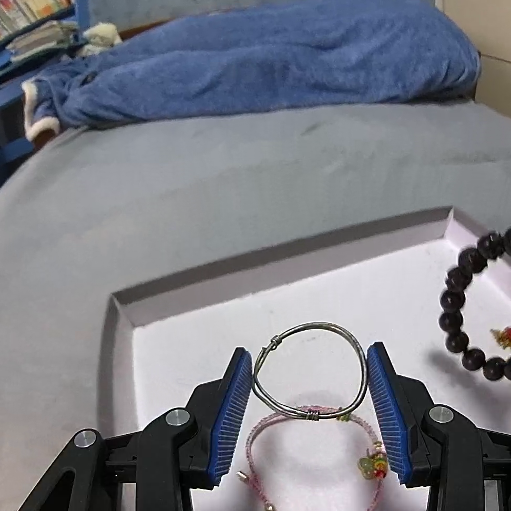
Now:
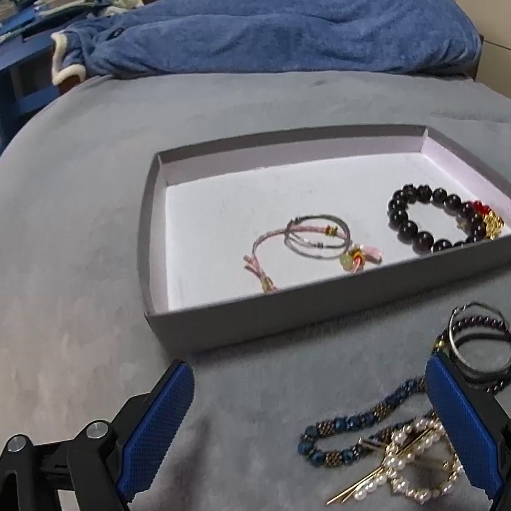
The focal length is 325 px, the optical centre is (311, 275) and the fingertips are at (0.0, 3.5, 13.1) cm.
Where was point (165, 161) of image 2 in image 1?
[126, 302]
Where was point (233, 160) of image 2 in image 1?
[211, 290]
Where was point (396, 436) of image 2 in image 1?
out of view
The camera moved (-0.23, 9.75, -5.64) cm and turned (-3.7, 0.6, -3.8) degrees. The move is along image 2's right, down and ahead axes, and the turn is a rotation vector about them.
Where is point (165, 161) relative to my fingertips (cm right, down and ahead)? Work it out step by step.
Same point in image 1: (126, 302)
Lens distortion: too large to triangulate
Depth ≈ 25.6 cm
Right of the camera ≈ -12.9 cm
Down from the camera ≈ -10.1 cm
Offset = (right, down, depth) - fingertips = (-12.9, -10.1, 25.6) - (0.0, 3.5, 13.1) = (-12.9, -13.6, 12.5) cm
Is that point where the fingertips would close? no
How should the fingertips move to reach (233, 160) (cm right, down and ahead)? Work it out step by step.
Same point in image 1: (211, 290)
Lens distortion: too large to triangulate
Depth ≈ 28.1 cm
Right of the camera ≈ -7.2 cm
Down from the camera ≈ -10.6 cm
Offset = (right, down, depth) - fingertips = (-7.2, -10.6, 28.1) - (0.0, 3.5, 13.1) = (-7.2, -14.1, 15.0) cm
Is that point where the fingertips would close? no
